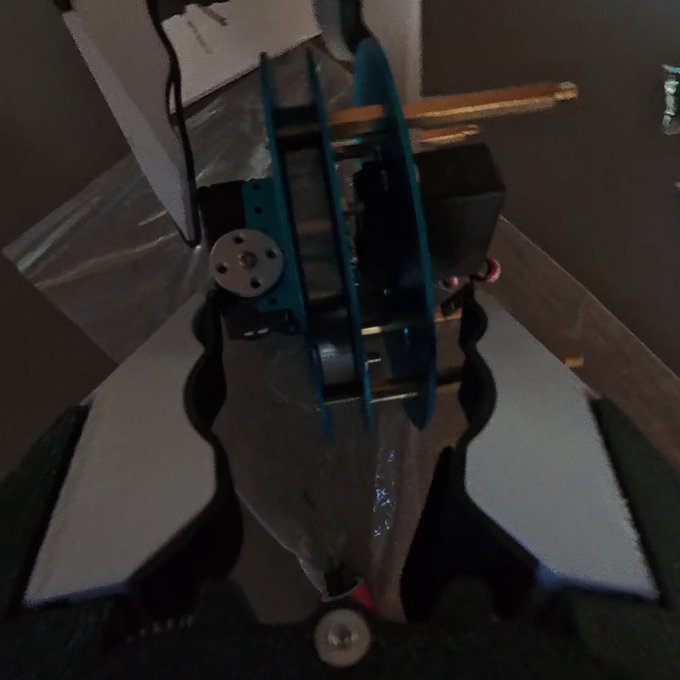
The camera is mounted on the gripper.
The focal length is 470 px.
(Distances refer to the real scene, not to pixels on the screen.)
d(the spot at column 36, row 431, the spot at column 270, row 560) ... 11.6 centimeters
3D distance between the spot at column 174, row 544 and the spot at column 397, row 216 ... 8.3 centimeters
measured distance the spot at column 177, row 394 to the spot at column 384, row 610 ... 15.0 centimeters
camera proximity the spot at column 174, row 544 vs the spot at column 177, row 394 ... The spot at column 174, row 544
greater camera distance (the spot at column 36, row 431, the spot at column 397, row 216) ... The spot at column 36, row 431
the spot at column 384, row 610 camera depth ... 19.3 centimeters
